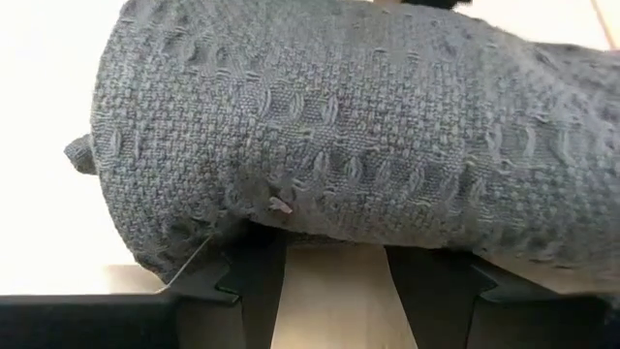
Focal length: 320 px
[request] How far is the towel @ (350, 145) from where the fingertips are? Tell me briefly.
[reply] The towel @ (350, 145) lies roughly 47 millimeters from the fingertips.
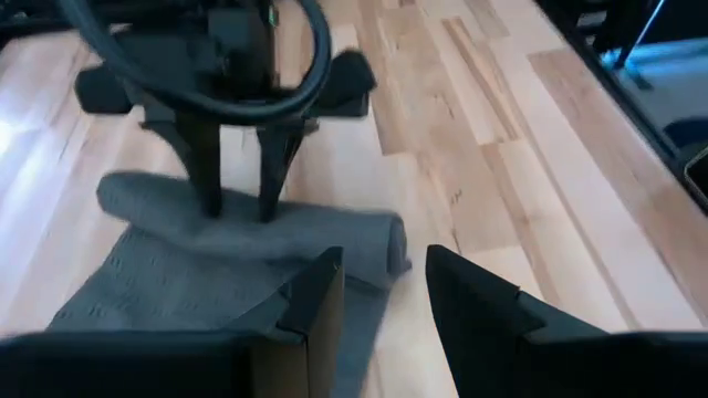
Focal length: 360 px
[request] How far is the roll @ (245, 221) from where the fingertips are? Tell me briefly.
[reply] The roll @ (245, 221) lies roughly 168 millimeters from the fingertips.
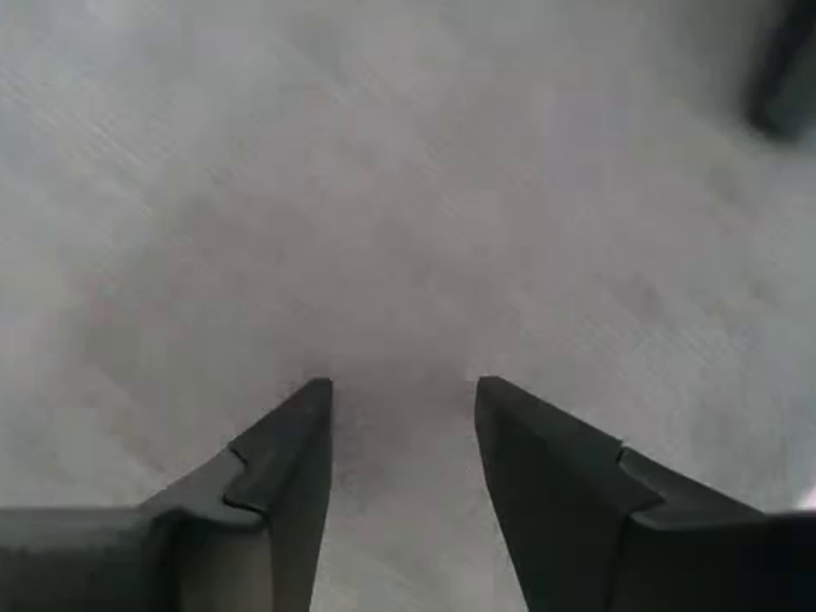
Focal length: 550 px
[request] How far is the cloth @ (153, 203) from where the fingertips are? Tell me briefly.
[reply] The cloth @ (153, 203) lies roughly 71 millimeters from the fingertips.
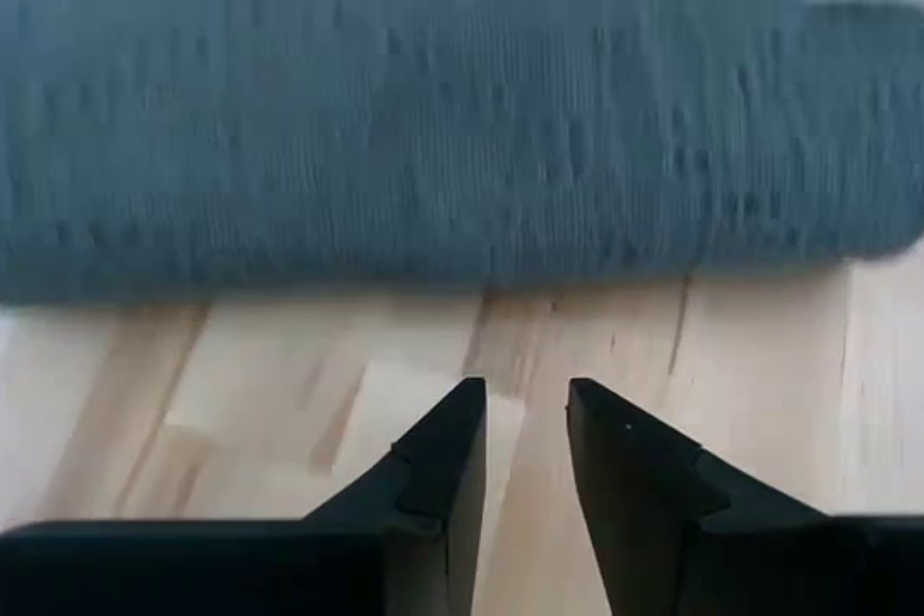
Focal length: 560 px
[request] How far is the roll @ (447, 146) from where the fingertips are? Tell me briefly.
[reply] The roll @ (447, 146) lies roughly 59 millimeters from the fingertips.
